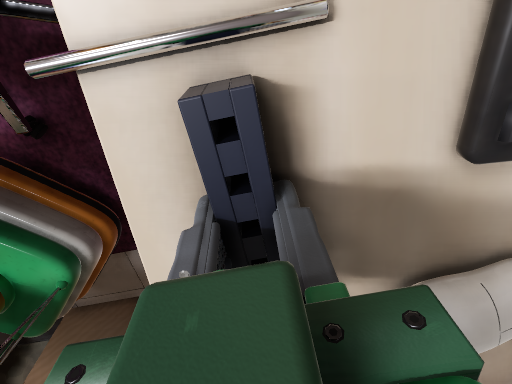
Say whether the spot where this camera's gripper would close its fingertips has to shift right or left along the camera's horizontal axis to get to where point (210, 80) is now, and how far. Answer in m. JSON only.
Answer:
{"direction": "left", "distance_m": 0.018}

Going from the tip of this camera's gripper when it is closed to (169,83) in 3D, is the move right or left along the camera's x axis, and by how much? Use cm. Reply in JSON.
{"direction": "left", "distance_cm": 3.7}

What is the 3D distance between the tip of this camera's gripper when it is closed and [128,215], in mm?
73

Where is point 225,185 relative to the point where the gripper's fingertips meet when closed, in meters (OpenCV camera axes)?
(-0.010, -0.012, -0.033)

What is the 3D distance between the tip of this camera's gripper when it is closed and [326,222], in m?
0.053

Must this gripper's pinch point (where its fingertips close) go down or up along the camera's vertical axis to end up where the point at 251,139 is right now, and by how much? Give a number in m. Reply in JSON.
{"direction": "up", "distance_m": 0.030}

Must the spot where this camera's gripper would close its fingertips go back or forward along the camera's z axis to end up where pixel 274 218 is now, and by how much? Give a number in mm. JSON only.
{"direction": "back", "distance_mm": 35}

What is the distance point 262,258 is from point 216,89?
0.095m

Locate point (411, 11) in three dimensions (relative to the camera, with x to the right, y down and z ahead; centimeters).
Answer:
(6.8, -7.9, 12.4)

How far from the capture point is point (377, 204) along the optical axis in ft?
0.567

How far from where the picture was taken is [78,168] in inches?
35.97

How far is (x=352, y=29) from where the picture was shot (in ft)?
0.412

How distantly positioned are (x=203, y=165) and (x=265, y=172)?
2.7cm

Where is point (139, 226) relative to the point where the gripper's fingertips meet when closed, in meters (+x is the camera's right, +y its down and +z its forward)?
(-0.067, 0.012, 0.013)

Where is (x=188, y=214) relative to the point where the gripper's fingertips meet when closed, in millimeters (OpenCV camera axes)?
(-37, 4, 11)

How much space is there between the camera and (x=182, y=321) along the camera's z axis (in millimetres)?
47

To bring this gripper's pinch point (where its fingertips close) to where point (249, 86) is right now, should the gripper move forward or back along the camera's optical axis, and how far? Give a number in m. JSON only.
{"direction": "back", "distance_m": 0.053}

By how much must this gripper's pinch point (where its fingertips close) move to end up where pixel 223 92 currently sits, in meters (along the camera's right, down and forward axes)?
(-0.009, -0.046, -0.053)

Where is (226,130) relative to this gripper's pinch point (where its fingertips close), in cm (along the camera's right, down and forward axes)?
(-1.0, -3.7, -2.9)

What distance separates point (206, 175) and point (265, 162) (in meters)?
0.026
